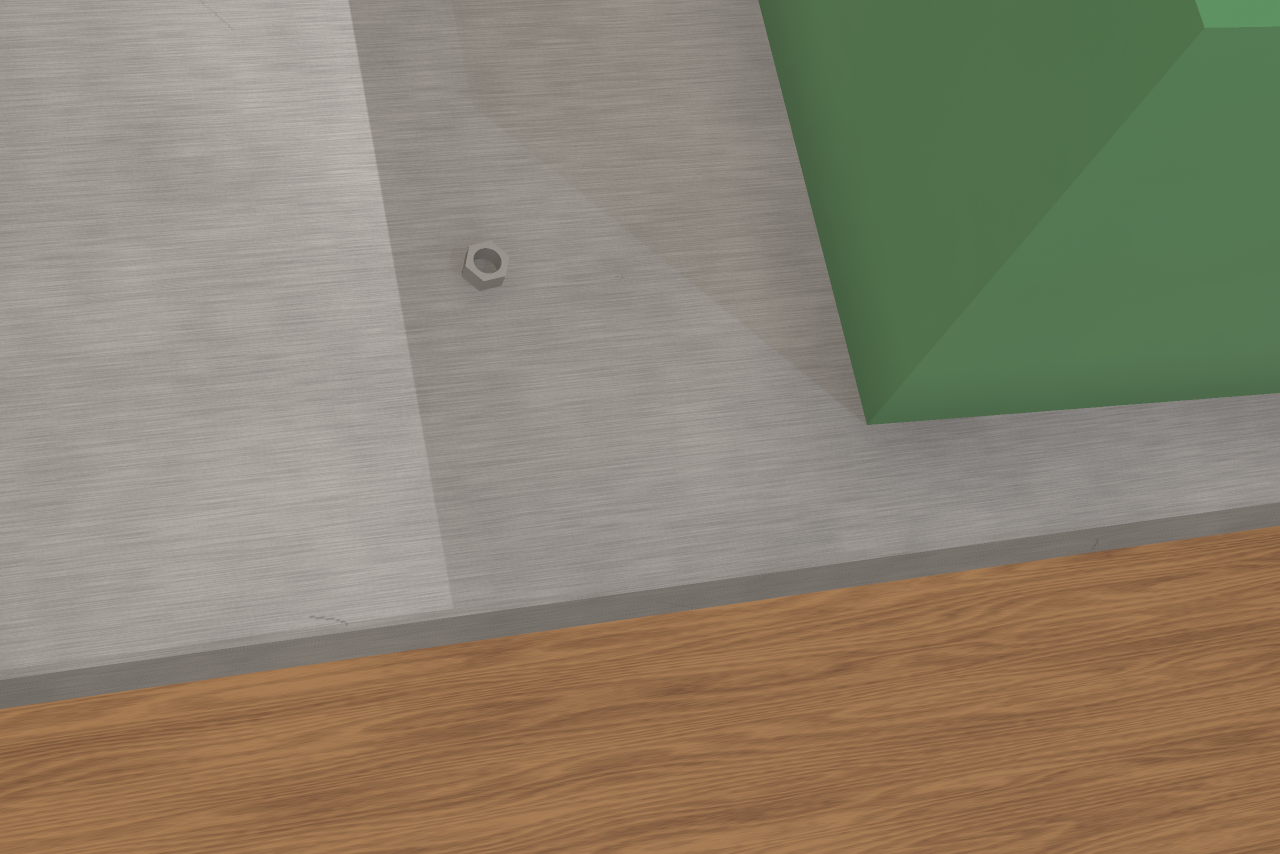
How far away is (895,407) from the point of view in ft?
2.248

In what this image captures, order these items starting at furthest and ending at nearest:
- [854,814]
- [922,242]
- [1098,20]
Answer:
1. [854,814]
2. [922,242]
3. [1098,20]

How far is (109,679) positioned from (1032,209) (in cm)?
28.5

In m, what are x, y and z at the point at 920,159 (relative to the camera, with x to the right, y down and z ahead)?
(0.083, -0.079, 0.645)

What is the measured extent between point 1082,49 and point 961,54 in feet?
0.217

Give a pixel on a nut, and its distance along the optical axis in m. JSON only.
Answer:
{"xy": [488, 254], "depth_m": 0.680}

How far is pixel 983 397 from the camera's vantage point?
27.25 inches

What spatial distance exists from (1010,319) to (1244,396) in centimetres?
14.0

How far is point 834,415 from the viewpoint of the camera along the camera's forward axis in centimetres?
69.3

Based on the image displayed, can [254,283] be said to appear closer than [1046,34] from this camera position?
No

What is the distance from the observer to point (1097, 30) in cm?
54.7

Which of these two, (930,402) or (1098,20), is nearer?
(1098,20)

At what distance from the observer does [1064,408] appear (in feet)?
2.349

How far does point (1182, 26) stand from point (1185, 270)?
13.2cm

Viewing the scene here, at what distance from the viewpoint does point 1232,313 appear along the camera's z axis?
2.192 feet

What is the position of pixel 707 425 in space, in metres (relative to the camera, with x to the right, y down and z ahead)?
(0.021, 0.000, 0.679)

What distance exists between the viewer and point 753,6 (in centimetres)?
75.3

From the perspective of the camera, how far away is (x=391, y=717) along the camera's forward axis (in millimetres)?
1283
